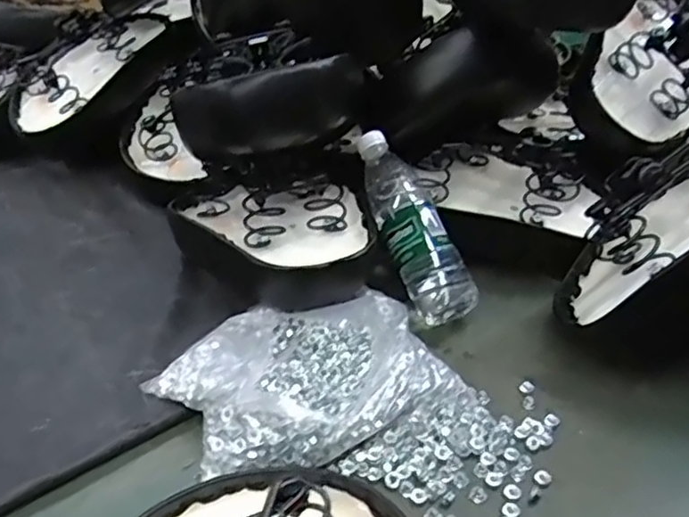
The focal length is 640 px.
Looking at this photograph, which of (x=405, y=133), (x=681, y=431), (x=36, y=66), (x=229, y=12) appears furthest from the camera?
(x=36, y=66)

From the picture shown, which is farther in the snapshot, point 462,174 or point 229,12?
point 462,174

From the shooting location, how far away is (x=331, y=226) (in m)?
0.677

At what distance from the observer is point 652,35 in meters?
0.748

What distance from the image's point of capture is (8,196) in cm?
88.9

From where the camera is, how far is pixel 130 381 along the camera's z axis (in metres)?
0.582

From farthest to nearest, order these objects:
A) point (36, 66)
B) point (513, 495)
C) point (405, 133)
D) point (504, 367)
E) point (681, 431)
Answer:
point (36, 66), point (405, 133), point (504, 367), point (681, 431), point (513, 495)

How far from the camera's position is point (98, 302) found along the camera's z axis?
683 millimetres

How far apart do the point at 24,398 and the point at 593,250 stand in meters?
0.571

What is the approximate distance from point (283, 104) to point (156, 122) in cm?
32.4

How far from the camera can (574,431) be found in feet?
1.809

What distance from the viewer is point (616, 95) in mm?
786

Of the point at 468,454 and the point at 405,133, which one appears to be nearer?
the point at 468,454

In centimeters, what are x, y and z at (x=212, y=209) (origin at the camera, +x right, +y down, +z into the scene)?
(-15.3, -5.7, 73.7)

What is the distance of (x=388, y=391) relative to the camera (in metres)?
0.554

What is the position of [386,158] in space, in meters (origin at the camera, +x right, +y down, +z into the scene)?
(0.047, -0.113, 0.720)

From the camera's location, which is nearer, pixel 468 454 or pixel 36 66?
pixel 468 454

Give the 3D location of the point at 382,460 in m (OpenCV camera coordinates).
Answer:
(0.031, 0.165, 0.522)

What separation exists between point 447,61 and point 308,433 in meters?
0.463

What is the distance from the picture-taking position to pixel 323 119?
0.630 meters

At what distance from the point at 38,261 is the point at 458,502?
0.547m

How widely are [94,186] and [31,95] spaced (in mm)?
182

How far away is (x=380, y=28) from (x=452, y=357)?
387mm
